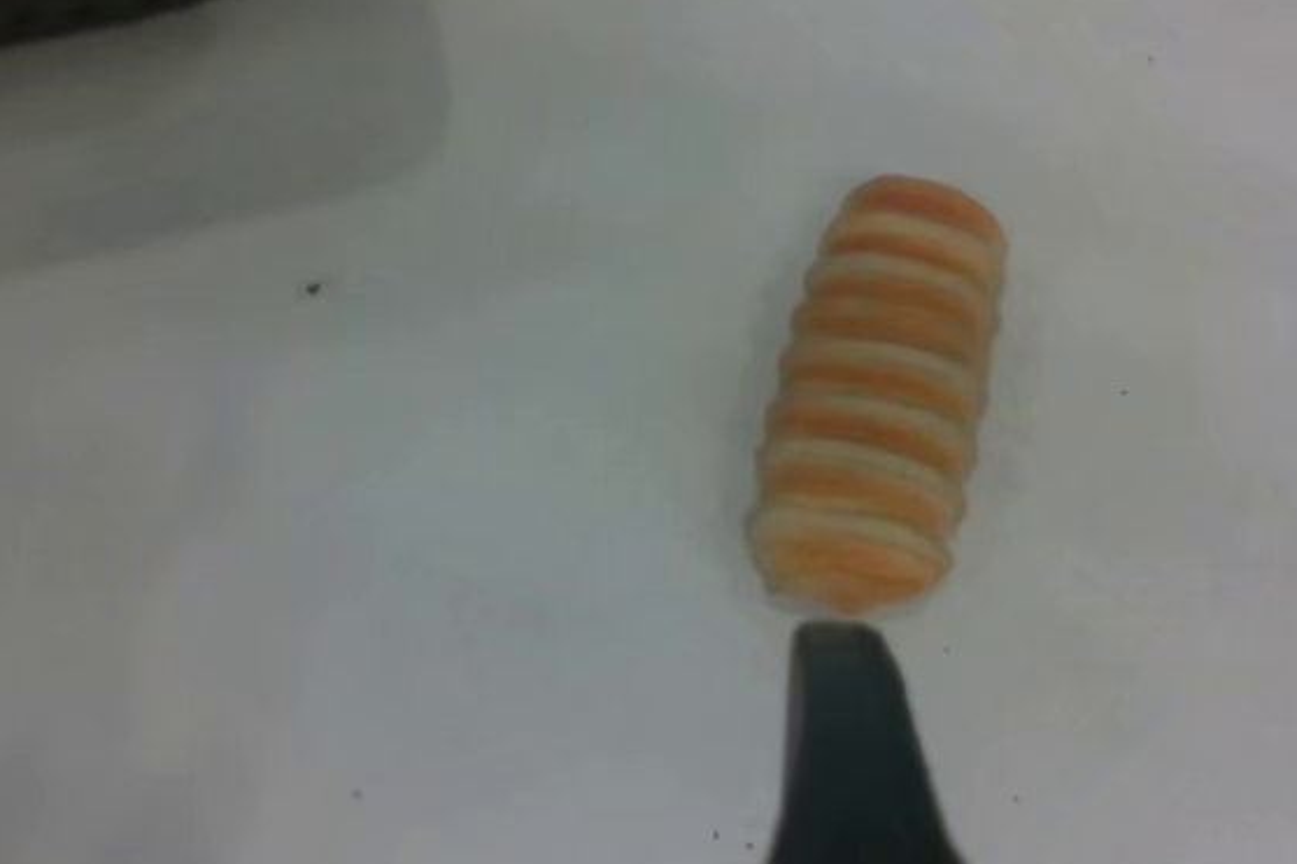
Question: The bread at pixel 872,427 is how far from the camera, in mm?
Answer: about 422 millimetres

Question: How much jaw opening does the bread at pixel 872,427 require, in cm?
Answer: about 6.1 centimetres

